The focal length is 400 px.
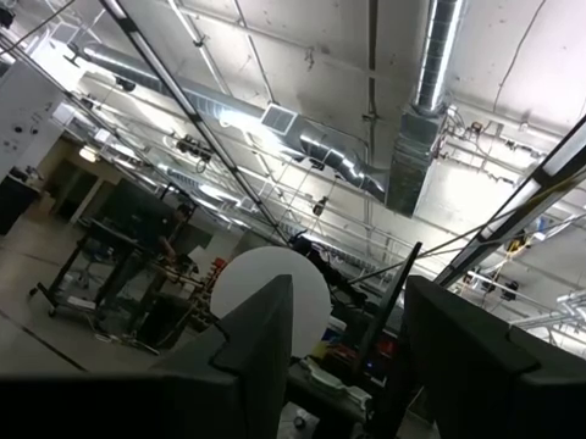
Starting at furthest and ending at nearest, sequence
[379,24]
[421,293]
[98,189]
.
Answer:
1. [98,189]
2. [379,24]
3. [421,293]

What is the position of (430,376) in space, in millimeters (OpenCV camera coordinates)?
(30, 35, 85)

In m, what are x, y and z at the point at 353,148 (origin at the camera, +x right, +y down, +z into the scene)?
(0.552, -0.647, 3.573)

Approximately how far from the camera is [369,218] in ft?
15.045

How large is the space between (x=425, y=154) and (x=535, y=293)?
6.919 ft

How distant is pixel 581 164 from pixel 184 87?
10.287 feet

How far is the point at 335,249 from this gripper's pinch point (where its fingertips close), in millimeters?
4861

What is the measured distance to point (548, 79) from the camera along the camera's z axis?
6.675 ft

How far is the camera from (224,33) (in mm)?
3064

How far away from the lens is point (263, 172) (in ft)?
15.809

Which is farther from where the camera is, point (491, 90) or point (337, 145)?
point (337, 145)

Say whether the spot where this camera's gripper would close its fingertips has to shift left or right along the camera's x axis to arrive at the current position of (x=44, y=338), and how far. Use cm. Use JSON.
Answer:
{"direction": "left", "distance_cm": 156.9}

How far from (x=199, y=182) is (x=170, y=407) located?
4967 millimetres

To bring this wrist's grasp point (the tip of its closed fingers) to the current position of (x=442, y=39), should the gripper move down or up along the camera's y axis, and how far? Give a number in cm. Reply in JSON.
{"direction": "up", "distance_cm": 87.7}

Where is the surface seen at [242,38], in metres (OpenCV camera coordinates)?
(-0.377, -1.363, 2.999)

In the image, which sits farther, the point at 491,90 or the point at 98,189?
the point at 98,189

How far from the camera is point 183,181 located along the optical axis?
487.3 centimetres

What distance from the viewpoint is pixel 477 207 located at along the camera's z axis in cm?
332.7

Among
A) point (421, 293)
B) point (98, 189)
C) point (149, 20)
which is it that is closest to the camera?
point (421, 293)

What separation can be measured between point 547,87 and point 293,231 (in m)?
3.326

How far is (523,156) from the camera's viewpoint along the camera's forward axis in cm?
260.7

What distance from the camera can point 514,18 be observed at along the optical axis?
6.095ft

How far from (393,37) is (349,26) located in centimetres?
28.2

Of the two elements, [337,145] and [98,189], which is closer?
[337,145]

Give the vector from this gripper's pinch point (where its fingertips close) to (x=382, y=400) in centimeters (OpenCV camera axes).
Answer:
(14.3, 30.1, 57.8)

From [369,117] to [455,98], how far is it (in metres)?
0.745

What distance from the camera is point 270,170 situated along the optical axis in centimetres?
470.4
